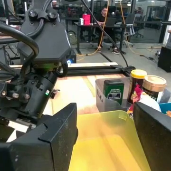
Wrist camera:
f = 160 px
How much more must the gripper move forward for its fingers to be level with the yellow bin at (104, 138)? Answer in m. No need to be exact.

0.21

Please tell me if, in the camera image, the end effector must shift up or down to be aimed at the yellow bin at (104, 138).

down

